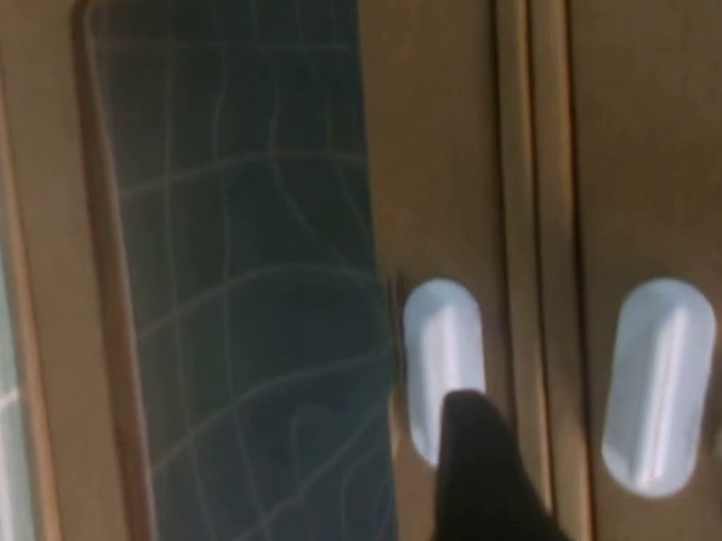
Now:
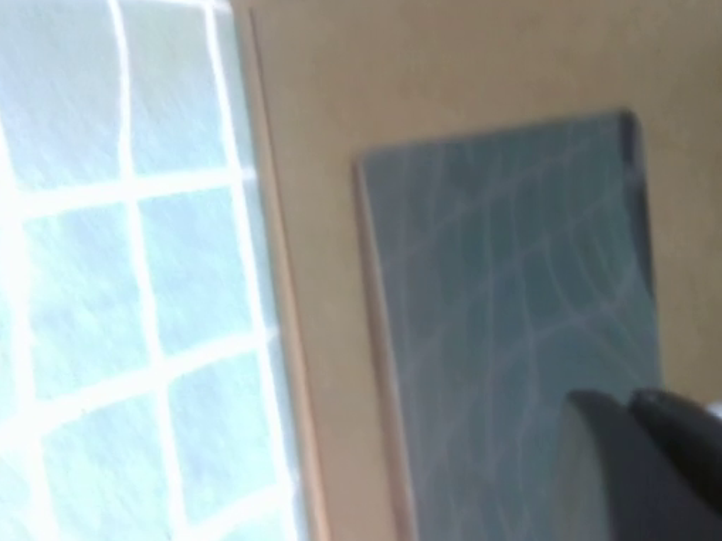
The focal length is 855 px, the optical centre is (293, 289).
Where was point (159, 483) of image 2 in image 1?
out of view
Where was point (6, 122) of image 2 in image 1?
out of view
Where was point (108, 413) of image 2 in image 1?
out of view
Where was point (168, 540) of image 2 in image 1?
out of view
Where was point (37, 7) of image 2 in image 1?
out of view
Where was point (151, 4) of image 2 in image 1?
out of view
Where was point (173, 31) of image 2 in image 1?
out of view
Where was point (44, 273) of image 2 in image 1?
out of view
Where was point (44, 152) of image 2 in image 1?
out of view
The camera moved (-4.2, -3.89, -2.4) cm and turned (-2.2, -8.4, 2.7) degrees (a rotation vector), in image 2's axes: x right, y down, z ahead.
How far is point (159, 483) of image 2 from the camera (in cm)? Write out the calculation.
Match in image 1: out of view, so can't triangulate
Depth: about 22.2 cm
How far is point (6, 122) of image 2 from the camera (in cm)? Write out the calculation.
Match in image 1: out of view, so can't triangulate
Depth: about 19.0 cm
